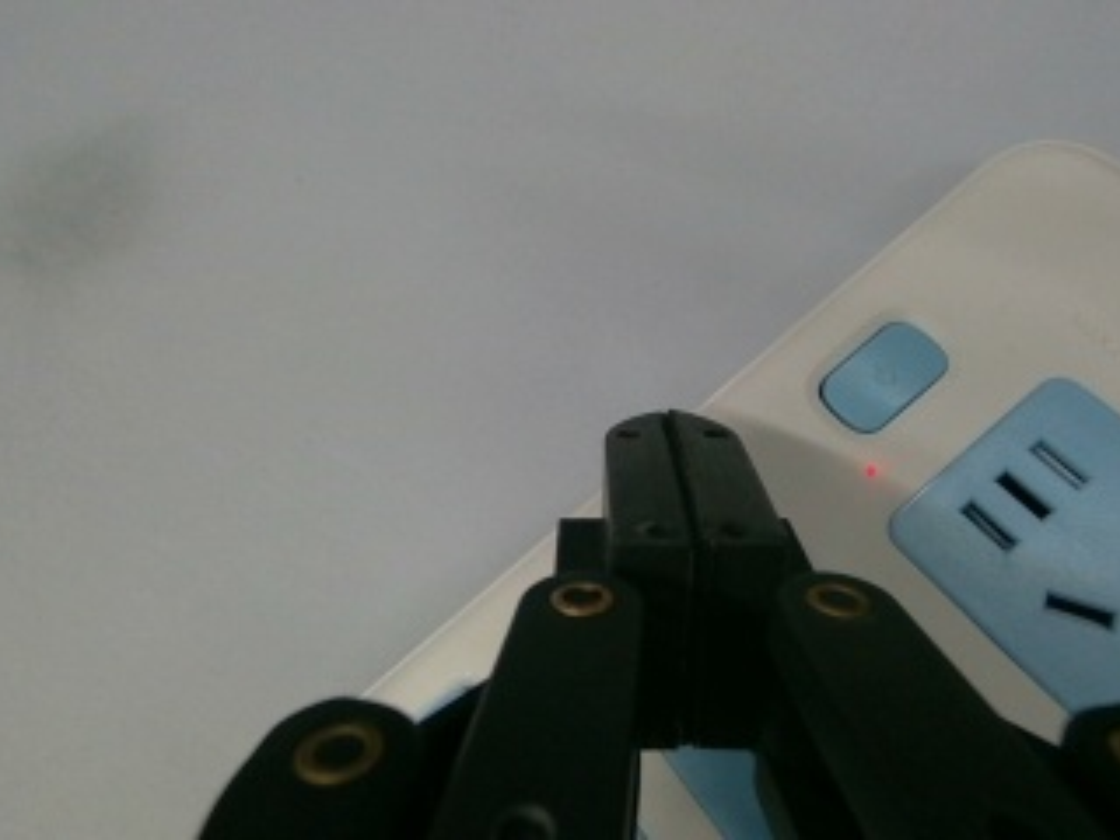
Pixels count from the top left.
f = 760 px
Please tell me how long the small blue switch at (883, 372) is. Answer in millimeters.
Maybe 19 mm.

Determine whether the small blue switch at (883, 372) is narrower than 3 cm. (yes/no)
yes

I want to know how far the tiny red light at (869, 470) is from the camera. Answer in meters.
I'd estimate 0.108 m.

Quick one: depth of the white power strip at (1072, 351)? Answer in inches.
Somewhere near 4.2 in.

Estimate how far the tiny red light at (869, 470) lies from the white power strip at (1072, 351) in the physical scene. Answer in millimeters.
approx 33 mm

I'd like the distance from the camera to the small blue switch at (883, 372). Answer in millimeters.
I'd say 112 mm.

